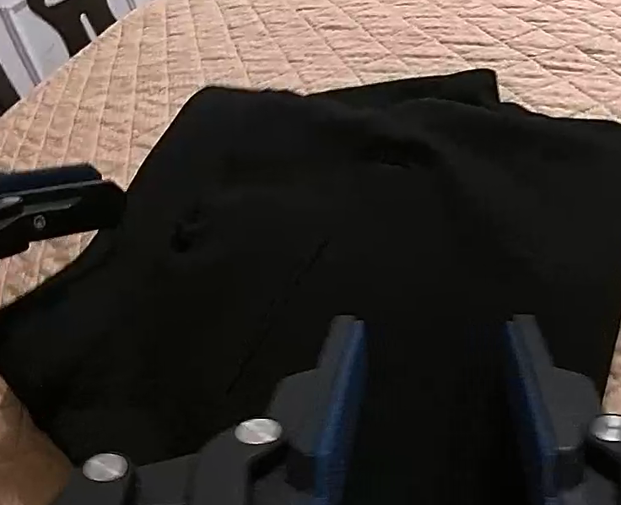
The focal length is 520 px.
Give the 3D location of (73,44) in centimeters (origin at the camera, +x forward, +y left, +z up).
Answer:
(69.6, 38.2, 30.0)

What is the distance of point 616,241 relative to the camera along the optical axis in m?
0.128

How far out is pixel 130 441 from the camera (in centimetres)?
14.2

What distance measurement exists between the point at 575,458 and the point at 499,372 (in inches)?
2.06

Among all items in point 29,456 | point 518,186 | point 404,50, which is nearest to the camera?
point 518,186

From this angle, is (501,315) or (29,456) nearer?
(501,315)

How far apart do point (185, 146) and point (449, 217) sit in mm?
126

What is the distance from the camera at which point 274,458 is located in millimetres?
79

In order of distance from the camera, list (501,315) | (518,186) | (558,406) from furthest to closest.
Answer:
1. (518,186)
2. (501,315)
3. (558,406)

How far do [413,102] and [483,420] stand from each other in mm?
127

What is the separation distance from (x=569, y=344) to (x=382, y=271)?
5.6 centimetres

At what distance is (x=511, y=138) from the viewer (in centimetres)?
16.2

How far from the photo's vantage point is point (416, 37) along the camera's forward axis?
30.7cm

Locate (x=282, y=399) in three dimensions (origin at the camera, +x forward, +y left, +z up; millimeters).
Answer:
(92, 6, -27)

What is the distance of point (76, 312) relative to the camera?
183 millimetres

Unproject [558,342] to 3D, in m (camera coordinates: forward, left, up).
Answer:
(0.116, -0.060, -0.024)

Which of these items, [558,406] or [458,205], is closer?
[558,406]

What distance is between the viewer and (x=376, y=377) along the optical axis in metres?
0.129

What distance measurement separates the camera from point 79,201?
18.0 centimetres

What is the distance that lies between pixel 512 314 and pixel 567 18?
0.809ft

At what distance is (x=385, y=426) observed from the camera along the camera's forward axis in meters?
0.122

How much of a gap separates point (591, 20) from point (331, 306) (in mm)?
260

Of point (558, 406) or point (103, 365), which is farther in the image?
point (103, 365)
